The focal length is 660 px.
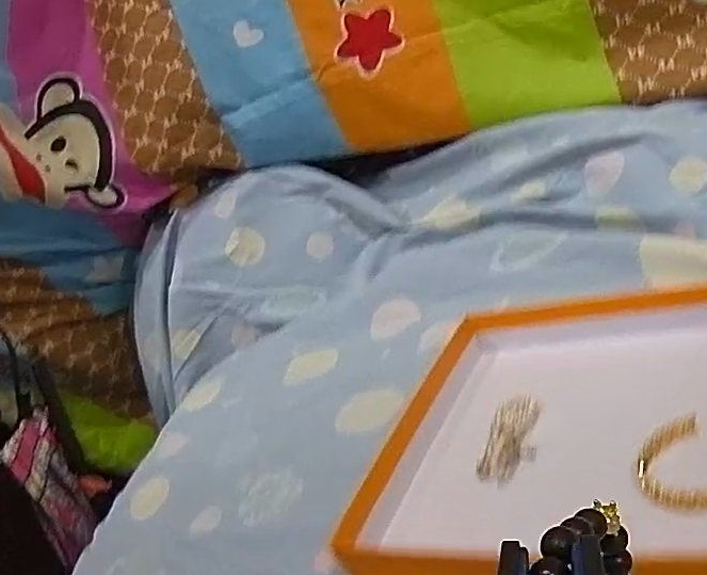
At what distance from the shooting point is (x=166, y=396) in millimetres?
779

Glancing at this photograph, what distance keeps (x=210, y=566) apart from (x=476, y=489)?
179 millimetres

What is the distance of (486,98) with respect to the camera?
2.059 ft

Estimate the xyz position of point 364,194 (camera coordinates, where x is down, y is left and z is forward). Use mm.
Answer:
(-98, -9, 701)

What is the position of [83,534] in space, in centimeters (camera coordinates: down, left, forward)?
(25.0, 31.6, 65.9)

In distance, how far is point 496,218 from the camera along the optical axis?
58.6 centimetres

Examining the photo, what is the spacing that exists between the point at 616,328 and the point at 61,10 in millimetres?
734

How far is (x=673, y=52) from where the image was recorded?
22.33 inches

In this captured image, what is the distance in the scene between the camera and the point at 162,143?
73.6 cm

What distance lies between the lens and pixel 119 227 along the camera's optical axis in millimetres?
813

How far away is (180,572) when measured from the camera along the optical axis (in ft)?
1.290

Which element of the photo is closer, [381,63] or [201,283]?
[381,63]

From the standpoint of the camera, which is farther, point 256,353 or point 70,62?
point 70,62

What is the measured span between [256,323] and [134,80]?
32.1 cm

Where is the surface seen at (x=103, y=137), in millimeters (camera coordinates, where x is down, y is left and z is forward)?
(-185, 308, 747)

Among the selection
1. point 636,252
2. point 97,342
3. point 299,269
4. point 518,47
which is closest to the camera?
point 636,252

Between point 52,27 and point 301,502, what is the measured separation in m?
0.656

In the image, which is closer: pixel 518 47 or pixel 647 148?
pixel 647 148

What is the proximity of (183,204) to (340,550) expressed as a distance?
22.87 inches

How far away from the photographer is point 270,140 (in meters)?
0.726

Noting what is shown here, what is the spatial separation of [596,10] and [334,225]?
1.154ft

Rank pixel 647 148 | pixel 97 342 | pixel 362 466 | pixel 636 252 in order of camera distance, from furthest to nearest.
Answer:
pixel 97 342 > pixel 647 148 > pixel 636 252 > pixel 362 466

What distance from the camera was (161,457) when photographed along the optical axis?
54.5cm
